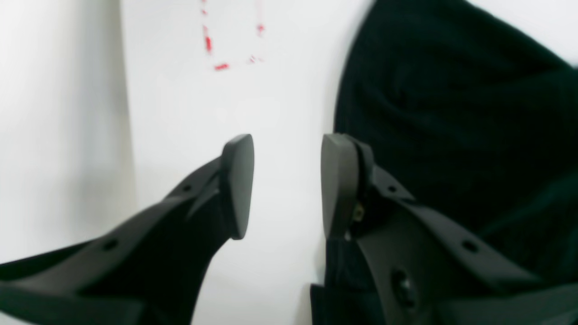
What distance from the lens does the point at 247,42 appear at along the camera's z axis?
303mm

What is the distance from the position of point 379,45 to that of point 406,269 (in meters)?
0.24

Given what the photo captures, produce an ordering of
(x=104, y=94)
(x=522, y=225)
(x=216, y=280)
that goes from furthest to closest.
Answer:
(x=104, y=94) > (x=216, y=280) > (x=522, y=225)

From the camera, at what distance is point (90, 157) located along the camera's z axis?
0.47 metres

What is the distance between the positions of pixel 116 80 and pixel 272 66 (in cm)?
34.6

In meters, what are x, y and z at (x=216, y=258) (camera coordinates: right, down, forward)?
(-0.099, 0.120, 0.314)

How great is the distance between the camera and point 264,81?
0.962 feet

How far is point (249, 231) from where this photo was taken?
0.976 feet

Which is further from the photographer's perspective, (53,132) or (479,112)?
(53,132)

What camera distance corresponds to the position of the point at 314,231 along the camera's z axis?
0.27 metres

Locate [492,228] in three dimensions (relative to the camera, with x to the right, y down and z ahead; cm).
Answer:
(17.6, 5.6, 21.5)

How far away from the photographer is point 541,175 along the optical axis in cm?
20.4

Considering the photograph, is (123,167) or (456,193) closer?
(456,193)

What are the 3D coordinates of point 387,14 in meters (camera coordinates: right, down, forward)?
(0.094, -0.151, 0.244)

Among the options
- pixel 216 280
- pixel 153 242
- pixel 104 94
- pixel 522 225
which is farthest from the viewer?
pixel 104 94

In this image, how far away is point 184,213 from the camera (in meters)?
0.07

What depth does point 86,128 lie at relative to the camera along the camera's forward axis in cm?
45.7

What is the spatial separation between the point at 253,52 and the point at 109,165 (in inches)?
15.83

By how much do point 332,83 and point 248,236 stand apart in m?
0.20

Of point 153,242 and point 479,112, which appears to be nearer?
point 153,242

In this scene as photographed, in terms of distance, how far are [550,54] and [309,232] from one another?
26.8cm

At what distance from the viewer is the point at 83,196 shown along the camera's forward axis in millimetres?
469
